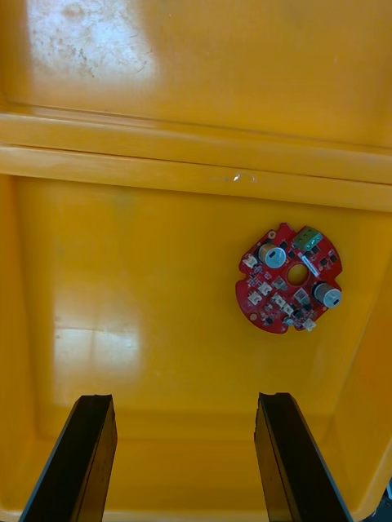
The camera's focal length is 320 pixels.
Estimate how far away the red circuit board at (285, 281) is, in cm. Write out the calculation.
Real size ≈ 7.6 cm
Endpoints: (253, 324), (310, 249)
Apparent size = sqrt((310 - 253)^2 + (324 - 249)^2) = 94 px
Depth = focal length * real size / apparent size = 320 * 7.6 / 94 = 25.9 cm
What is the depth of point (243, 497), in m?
0.29
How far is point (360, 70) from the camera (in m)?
0.21
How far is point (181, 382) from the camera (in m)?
0.30
